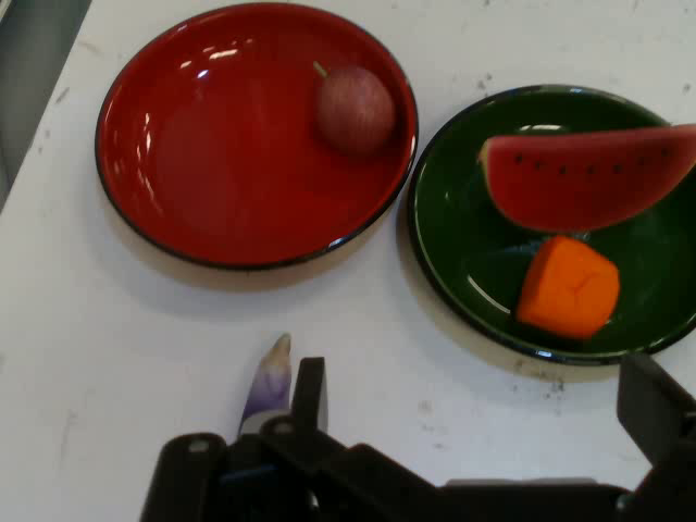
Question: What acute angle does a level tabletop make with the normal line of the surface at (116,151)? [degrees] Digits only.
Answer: 30

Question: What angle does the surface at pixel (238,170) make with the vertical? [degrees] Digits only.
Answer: 89

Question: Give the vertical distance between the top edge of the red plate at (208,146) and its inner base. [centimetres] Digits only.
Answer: 4.0

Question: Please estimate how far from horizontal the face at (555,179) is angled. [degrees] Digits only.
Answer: 66

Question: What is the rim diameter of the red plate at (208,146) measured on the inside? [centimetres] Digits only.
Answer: 22.9

